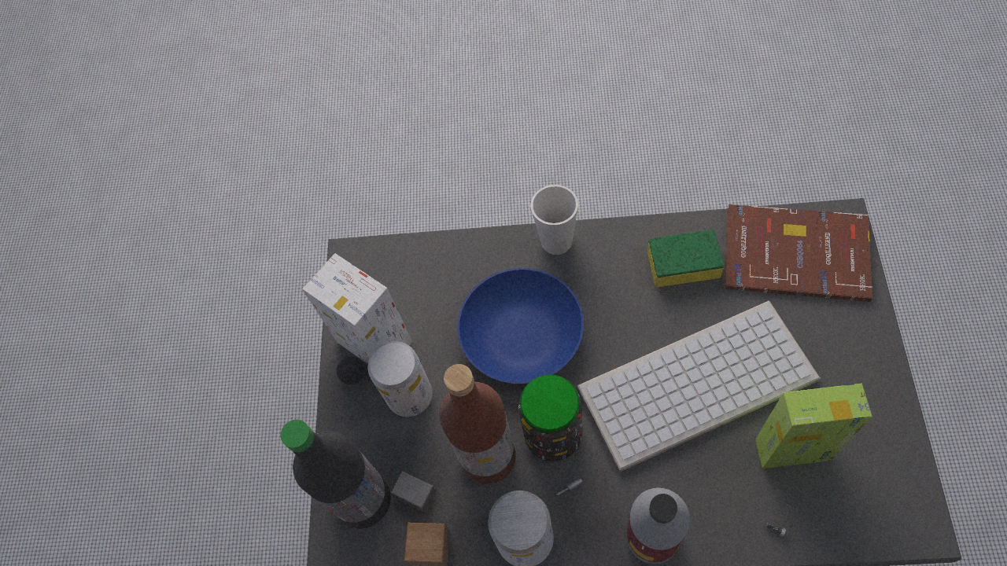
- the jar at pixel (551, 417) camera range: 1.04 m
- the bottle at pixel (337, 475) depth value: 0.95 m
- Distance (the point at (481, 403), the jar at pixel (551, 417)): 0.13 m
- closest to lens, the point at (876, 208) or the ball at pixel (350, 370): the ball at pixel (350, 370)
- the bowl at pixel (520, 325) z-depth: 1.24 m
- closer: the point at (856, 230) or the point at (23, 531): the point at (856, 230)
